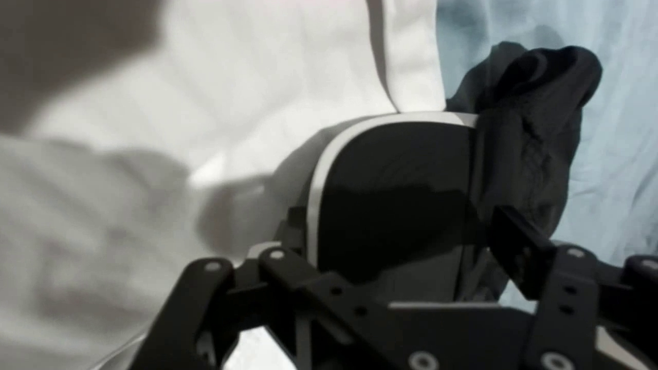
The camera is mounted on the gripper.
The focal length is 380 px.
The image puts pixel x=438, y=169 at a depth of 17.3 centimetres.
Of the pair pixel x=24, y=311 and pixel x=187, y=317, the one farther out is pixel x=24, y=311.
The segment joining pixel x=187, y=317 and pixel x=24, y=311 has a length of 6.3 centimetres.
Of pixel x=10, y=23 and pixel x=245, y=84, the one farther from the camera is pixel x=245, y=84.
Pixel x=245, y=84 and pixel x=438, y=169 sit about 9.3 centimetres from each other.
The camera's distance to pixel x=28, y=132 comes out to 9.8 centimetres.
